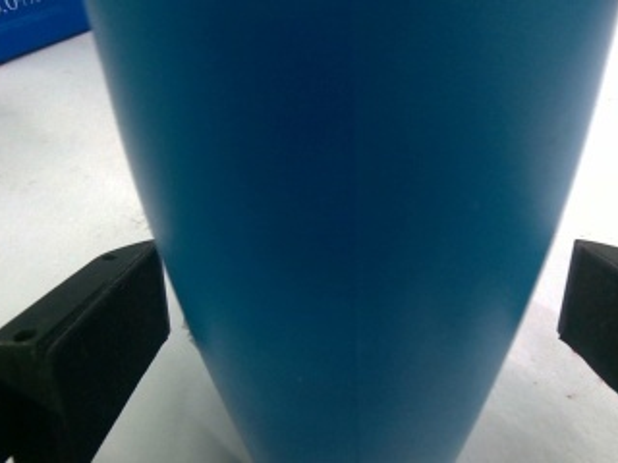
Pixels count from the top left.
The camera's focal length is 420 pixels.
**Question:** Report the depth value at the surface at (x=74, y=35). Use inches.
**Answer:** 12.0

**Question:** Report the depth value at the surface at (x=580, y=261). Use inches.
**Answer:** 3.2

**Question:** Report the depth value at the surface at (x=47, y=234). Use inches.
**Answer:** 6.3

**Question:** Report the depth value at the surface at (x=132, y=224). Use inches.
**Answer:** 6.3

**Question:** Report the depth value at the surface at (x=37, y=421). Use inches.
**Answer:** 2.3

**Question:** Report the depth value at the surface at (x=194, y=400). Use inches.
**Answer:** 4.4

